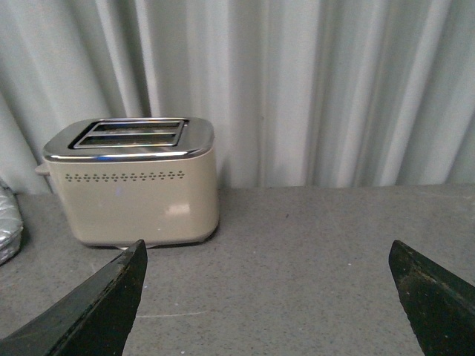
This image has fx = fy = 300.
In the gripper's forward direction, the gap from the tips to the toaster located at [134, 179] measures 29.3 centimetres.
Measured against the claw, the toaster located at [134, 179] lies left.
